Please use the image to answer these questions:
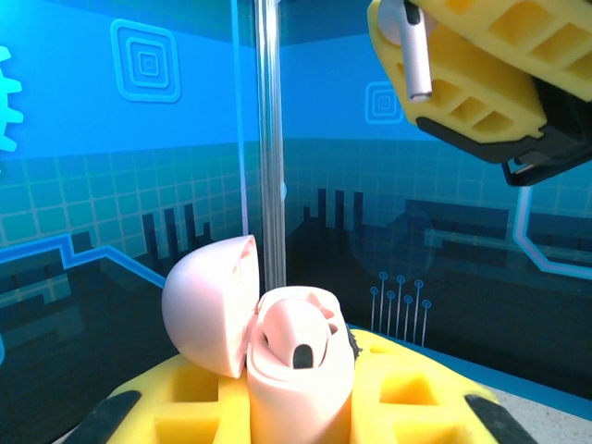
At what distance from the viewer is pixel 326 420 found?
6.5 centimetres

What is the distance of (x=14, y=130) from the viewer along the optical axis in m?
0.438

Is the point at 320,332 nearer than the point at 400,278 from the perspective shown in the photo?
Yes

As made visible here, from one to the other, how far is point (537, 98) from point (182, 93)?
24.20 inches

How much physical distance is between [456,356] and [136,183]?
67.2 cm

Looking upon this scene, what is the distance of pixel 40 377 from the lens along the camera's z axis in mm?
494

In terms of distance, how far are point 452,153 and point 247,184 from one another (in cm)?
41.7

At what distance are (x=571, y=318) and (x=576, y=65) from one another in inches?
25.59

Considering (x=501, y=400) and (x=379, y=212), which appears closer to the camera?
(x=501, y=400)

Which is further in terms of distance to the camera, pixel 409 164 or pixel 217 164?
pixel 217 164

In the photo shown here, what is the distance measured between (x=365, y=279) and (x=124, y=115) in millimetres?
555

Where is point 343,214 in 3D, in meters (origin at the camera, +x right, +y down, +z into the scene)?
(0.102, -0.016, 0.772)

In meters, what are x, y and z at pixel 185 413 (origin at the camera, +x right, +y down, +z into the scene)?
(-0.019, 0.033, 0.062)

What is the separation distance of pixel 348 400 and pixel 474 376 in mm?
698

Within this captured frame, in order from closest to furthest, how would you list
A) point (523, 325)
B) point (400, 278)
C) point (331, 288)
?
point (523, 325)
point (400, 278)
point (331, 288)

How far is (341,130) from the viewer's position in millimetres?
729

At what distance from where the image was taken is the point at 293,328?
0.070 m

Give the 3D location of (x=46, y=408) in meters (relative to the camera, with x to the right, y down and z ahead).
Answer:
(-0.354, 0.266, 0.506)

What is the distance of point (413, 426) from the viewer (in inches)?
2.37

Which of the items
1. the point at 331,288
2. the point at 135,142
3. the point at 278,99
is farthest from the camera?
the point at 331,288

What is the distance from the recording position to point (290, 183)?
0.829 metres

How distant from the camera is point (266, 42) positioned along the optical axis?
2.450 feet

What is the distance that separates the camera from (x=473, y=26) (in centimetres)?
8.6
